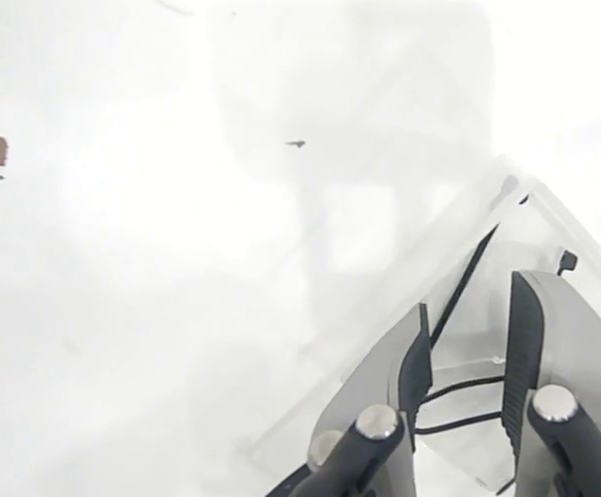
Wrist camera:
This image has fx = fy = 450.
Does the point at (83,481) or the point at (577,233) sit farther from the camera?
point at (83,481)
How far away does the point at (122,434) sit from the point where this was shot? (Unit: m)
0.184
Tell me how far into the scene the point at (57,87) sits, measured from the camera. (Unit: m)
0.144
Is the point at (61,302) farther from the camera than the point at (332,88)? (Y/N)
Y
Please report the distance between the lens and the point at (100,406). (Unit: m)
0.181
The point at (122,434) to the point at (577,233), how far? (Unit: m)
0.171
